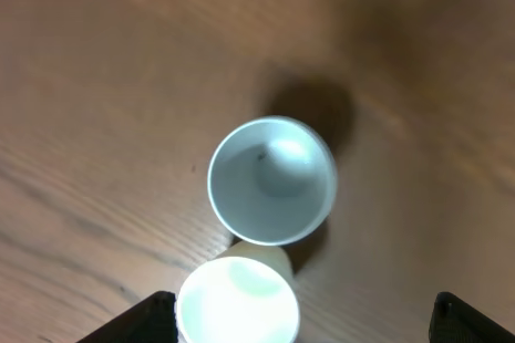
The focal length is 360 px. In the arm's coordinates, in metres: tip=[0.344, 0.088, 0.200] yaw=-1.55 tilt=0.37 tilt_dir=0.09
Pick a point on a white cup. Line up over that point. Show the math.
White cup: pixel (271, 176)
Where the gripper would land: (303, 216)
Offset right in the image ≈ -0.027 m
Offset up in the image ≈ 0.022 m
Image right, in the arm's axes = (cos(yaw), sin(yaw)) = (cos(-1.55), sin(-1.55)) = (0.021, -1.000)
Image up, in the arm's axes = (-sin(yaw), cos(yaw)) = (1.000, 0.021)
Move = offset right × image right + offset up × image up = -0.027 × (0.021, -1.000) + 0.022 × (1.000, 0.021) = (0.021, 0.027) m
New position = tip + move = (0.344, 0.088) + (0.021, 0.027) = (0.365, 0.115) m
Length of the move = √(0.021² + 0.027²) = 0.034 m
Lined up before the move (within 0.02 m)? 0.034 ≥ 0.02, so no
